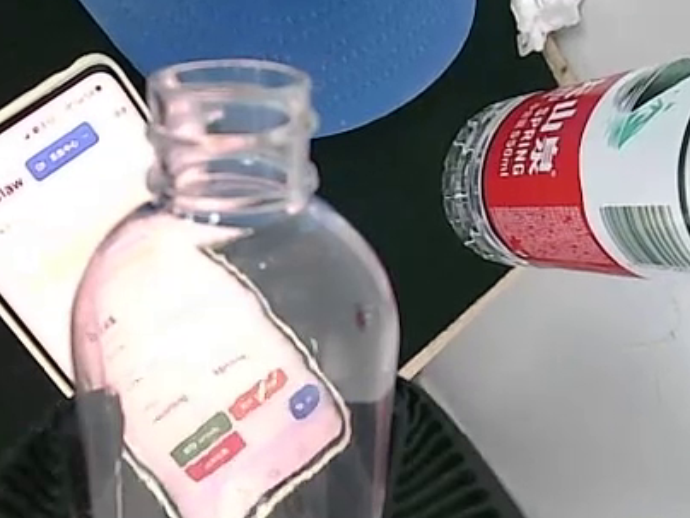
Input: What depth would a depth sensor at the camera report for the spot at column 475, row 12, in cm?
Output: ~29.8 centimetres
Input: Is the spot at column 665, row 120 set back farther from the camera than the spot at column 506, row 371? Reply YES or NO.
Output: NO
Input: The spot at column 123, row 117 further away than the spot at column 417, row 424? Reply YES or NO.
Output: YES
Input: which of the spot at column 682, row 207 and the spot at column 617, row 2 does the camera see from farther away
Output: the spot at column 617, row 2
